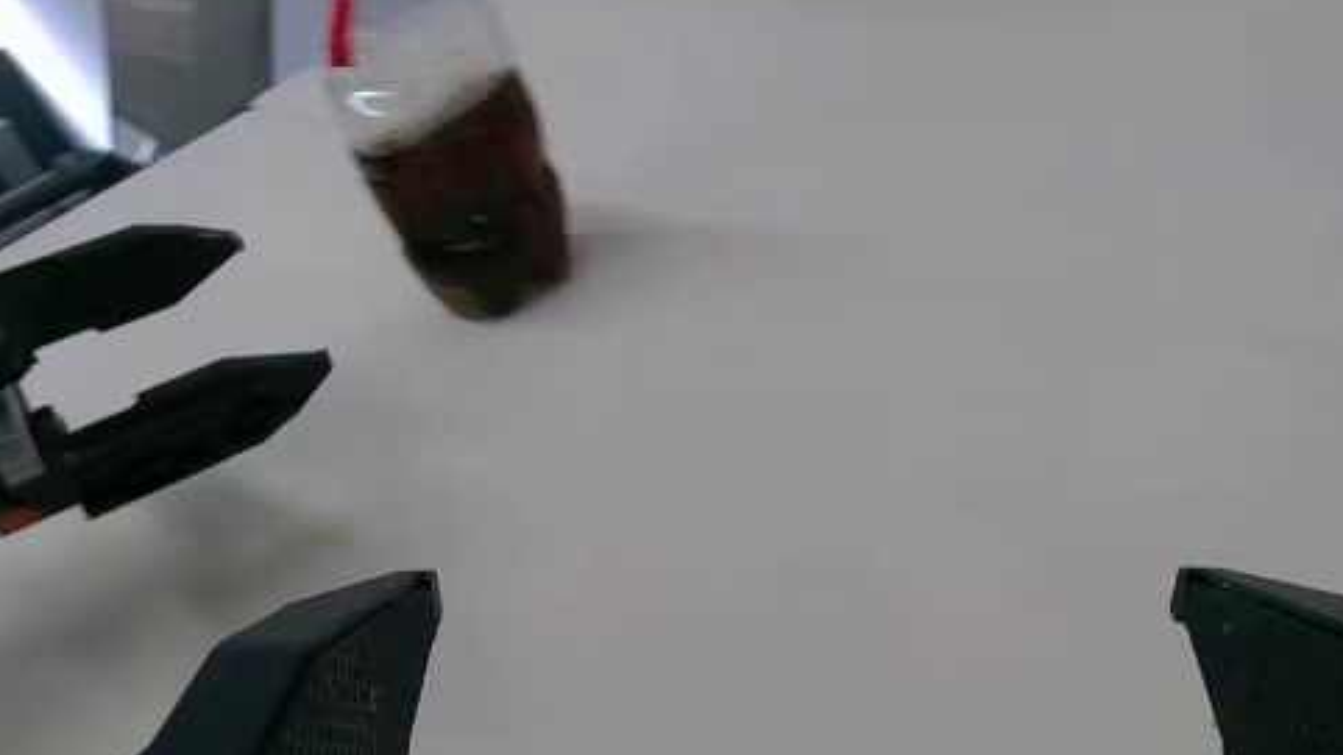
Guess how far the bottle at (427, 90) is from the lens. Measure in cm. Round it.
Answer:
about 36 cm
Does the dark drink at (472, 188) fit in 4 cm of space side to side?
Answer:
no
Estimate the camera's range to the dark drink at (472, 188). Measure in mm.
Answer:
about 383 mm
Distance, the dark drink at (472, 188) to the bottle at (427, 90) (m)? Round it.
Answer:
about 0.04 m
